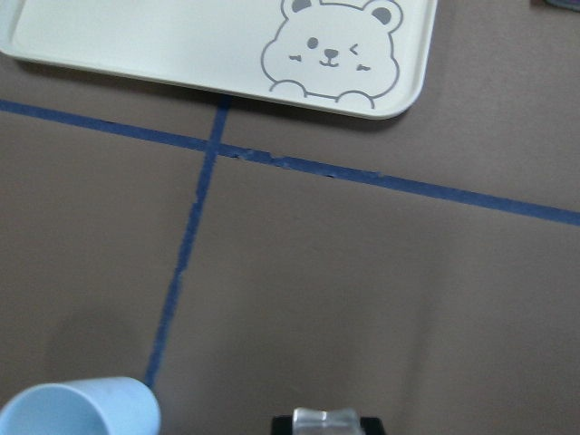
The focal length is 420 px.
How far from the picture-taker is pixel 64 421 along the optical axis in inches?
11.17

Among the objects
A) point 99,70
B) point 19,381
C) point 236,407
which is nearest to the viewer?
point 236,407

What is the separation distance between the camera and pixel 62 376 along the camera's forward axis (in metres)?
0.319

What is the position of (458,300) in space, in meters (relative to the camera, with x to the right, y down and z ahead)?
(0.119, 0.060, 0.300)

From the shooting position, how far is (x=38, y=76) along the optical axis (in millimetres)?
372

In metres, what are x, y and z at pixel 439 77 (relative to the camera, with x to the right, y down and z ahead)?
(0.117, -0.110, 0.332)

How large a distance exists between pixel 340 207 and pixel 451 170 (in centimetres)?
8.8

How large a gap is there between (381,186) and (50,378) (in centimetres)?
29.3

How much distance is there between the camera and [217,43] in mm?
354

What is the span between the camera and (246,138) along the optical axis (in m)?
0.339

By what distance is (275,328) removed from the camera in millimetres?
309

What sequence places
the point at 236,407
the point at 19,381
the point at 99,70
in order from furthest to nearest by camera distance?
1. the point at 99,70
2. the point at 19,381
3. the point at 236,407

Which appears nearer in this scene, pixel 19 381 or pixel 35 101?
pixel 19 381

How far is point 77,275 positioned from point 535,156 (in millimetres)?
364

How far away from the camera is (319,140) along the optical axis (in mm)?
332

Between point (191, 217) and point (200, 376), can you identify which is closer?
point (200, 376)

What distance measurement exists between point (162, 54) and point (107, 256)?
0.576 ft

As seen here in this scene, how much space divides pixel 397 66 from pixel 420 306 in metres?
0.187

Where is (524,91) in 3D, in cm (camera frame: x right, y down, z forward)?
(18.0, -9.6, 32.3)

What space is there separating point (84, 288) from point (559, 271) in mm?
355

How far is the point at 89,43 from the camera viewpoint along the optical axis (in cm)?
36.7

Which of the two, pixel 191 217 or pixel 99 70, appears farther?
pixel 99 70

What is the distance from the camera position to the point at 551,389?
283 millimetres
